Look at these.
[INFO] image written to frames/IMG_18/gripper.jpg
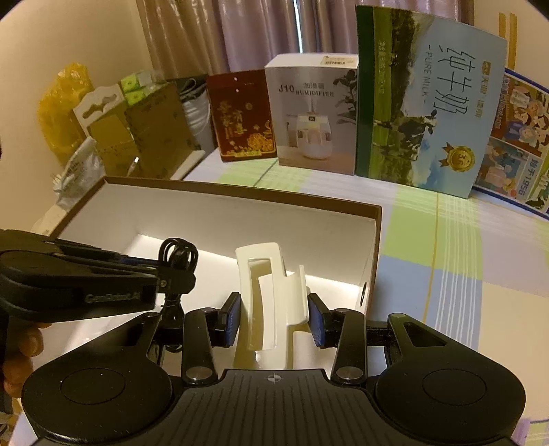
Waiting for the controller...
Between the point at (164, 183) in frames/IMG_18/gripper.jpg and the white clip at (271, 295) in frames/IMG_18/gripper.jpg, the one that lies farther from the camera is the point at (164, 183) in frames/IMG_18/gripper.jpg.
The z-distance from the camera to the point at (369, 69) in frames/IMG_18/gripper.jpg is 26.1 centimeters.
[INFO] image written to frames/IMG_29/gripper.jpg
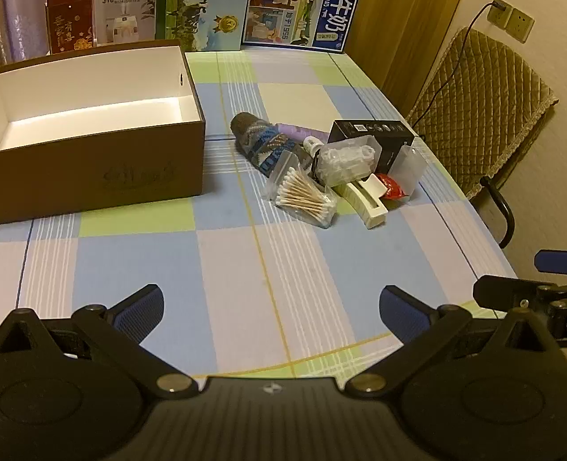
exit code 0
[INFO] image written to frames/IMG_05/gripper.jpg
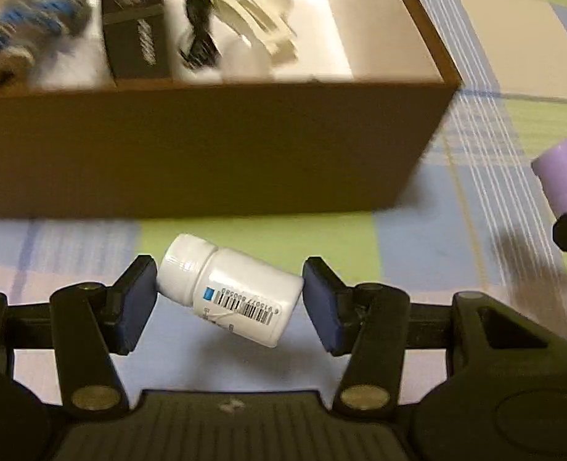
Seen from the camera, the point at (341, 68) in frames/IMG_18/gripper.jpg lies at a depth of 27.6 centimeters.
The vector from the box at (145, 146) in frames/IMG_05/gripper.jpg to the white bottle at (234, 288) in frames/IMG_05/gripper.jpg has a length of 10.2 centimeters.
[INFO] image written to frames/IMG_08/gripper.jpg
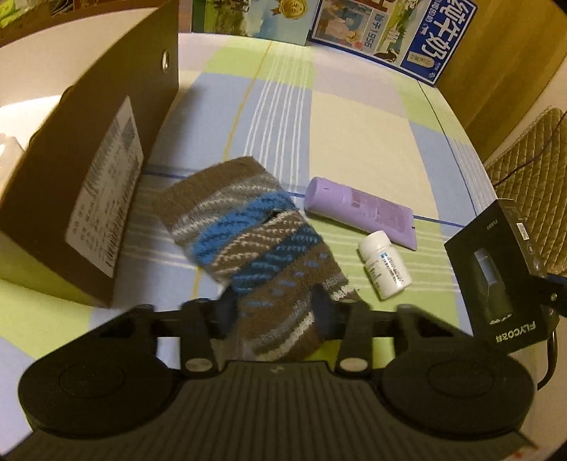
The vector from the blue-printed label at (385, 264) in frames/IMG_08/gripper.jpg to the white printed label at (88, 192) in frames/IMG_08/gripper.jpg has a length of 19.0 centimeters.
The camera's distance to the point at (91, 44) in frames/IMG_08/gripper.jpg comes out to 9.9 centimeters.
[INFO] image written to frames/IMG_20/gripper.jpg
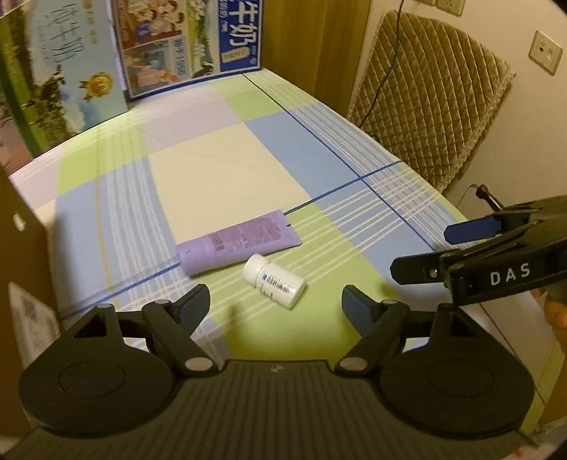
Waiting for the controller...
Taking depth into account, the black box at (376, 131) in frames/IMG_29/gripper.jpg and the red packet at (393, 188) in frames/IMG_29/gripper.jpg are 8.7 centimeters apart.
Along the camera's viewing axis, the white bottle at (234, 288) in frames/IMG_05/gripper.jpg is 14.4 centimeters out.
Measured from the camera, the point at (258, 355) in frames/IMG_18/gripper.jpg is 12.5 centimeters away.
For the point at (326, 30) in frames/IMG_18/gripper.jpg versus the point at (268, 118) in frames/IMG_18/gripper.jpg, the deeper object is the point at (326, 30) in frames/IMG_18/gripper.jpg.
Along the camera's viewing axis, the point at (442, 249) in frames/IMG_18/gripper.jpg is 28.4 centimeters out.
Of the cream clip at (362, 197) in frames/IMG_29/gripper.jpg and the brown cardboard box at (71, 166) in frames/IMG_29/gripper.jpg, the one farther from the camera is the cream clip.
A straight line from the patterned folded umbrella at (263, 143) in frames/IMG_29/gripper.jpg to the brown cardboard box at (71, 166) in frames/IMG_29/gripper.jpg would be 25.2 centimeters long.
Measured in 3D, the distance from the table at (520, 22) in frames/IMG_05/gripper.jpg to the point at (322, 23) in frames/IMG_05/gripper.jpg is 24.6 centimeters.
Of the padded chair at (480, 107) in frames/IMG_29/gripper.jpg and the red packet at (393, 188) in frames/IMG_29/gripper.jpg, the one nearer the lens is the red packet.
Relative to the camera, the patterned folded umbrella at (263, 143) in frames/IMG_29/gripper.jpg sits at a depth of 44.3 centimeters.
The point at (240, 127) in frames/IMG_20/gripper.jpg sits 35.9 centimeters from the camera.
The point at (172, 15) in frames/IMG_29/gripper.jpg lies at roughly 57.1 centimeters from the camera.
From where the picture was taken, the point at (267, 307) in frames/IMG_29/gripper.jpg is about 34.7 centimeters away.
